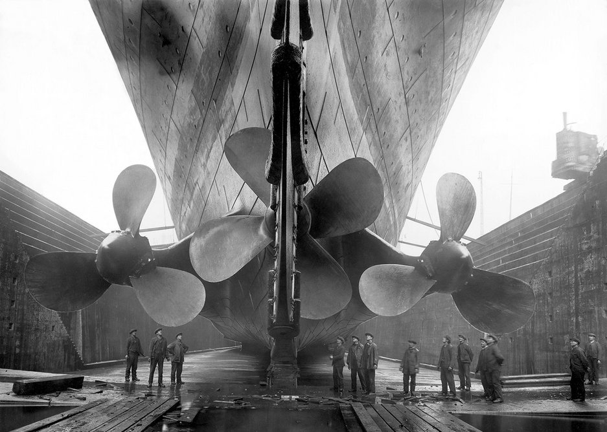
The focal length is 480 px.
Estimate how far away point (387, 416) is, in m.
5.238
